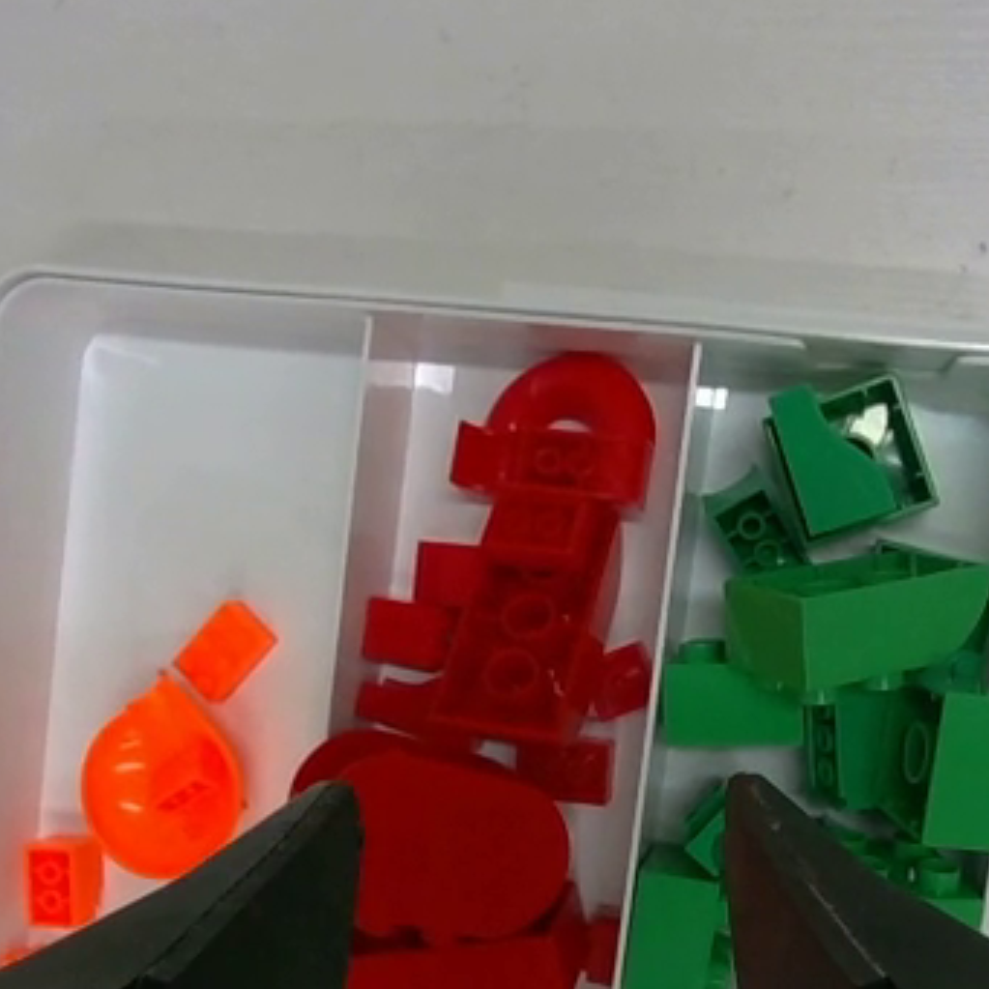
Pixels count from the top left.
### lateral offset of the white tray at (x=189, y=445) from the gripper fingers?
10.3 centimetres to the left, more or less.

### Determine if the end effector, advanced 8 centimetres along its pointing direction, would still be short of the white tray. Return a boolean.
true

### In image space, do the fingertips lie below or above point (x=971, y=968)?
In the photo, the fingertips are above point (x=971, y=968).

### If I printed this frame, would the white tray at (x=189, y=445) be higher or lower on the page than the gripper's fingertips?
In the frame, the white tray at (x=189, y=445) appears higher than the gripper's fingertips.

